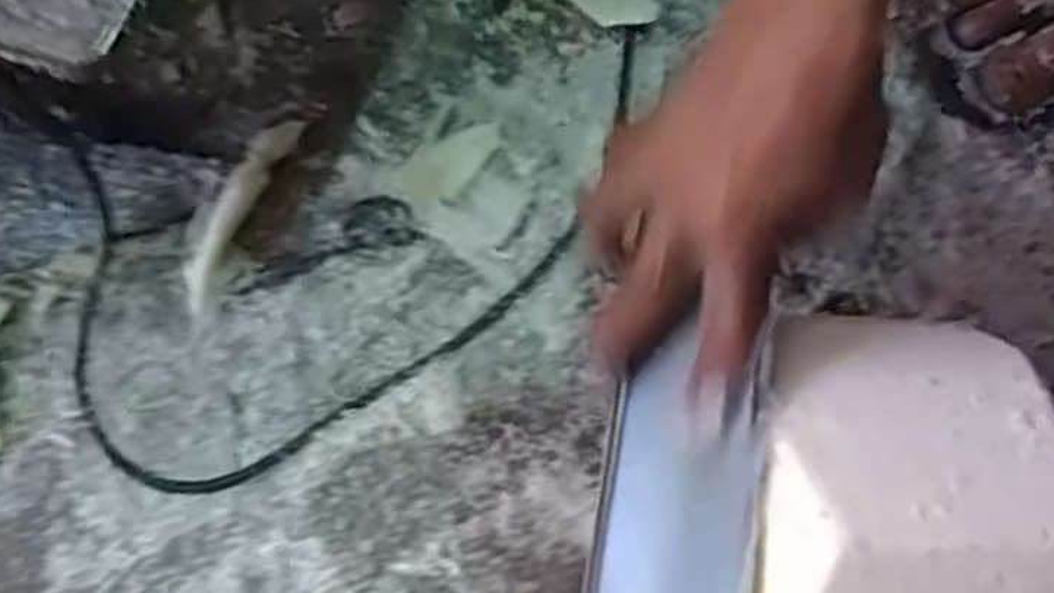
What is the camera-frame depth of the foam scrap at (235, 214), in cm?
51.9
